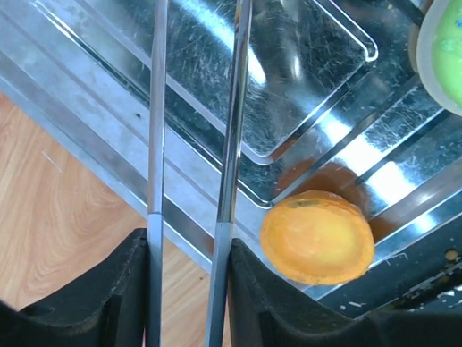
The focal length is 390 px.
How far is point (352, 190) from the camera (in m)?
0.225
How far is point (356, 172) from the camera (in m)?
0.219
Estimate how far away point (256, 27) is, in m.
0.203
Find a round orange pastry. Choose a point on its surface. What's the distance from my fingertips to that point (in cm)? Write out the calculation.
Where the fingertips would meet: at (190, 244), depth ≈ 14.9 cm
Round orange pastry: at (317, 241), depth ≈ 21.8 cm
Ahead = object depth - fingertip depth = 21.8 - 14.9 = 6.9 cm
Right of the fingertips ≈ 7.2 cm
Down from the fingertips ≈ 0.7 cm
Straight-line distance = √(ahead² + right² + down²) = √(6.9² + 7.2² + 0.7²) = 10.0 cm
